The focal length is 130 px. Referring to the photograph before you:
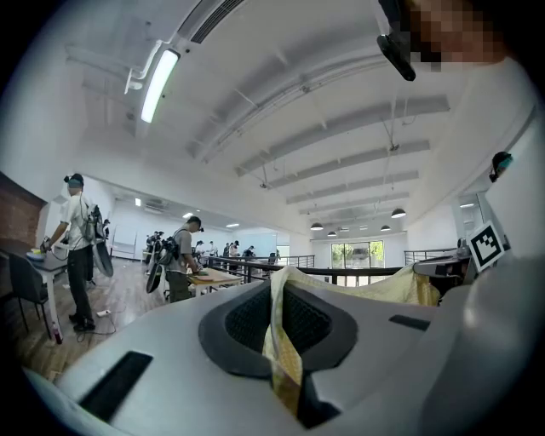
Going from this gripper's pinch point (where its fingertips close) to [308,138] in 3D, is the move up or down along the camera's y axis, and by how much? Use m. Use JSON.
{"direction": "up", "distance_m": 1.797}

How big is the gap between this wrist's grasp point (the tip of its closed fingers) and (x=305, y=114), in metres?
2.870

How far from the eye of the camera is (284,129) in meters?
2.463

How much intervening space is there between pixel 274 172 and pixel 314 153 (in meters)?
1.462

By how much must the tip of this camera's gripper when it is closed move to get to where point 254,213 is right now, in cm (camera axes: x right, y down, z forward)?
(-70.2, -15.9, 435.7)

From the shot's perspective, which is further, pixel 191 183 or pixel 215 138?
pixel 191 183

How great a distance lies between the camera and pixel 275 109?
177.6 cm

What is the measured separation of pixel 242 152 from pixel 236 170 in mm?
928

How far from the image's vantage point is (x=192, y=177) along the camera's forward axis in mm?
2848

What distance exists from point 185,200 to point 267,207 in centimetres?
303.1

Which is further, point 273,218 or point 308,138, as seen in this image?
point 273,218

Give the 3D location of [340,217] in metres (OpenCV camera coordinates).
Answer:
(3.596, 0.069, 6.568)

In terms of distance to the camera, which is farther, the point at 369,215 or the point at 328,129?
the point at 369,215

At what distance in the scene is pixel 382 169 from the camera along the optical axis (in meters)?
3.438

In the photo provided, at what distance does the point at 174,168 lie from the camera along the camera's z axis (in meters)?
2.504

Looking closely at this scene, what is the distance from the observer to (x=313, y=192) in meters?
5.413

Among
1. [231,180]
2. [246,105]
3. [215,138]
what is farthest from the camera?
[231,180]

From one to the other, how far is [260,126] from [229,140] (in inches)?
27.52

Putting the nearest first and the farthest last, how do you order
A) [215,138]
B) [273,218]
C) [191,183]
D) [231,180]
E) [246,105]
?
[246,105]
[215,138]
[191,183]
[231,180]
[273,218]

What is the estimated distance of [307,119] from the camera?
85.71 inches

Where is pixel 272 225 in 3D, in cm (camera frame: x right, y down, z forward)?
(-7.9, 36.1, 517.6)

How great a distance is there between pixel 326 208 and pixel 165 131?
6.670 meters

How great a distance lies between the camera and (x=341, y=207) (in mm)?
5807

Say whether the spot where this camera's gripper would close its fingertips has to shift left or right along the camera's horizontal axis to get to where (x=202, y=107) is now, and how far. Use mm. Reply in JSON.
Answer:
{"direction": "left", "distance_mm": 1277}

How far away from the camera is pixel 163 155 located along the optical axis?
2.267 meters

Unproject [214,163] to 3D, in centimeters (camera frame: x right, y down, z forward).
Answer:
(-171.8, -153.2, 335.8)

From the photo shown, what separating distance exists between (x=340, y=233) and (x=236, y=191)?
5781 millimetres
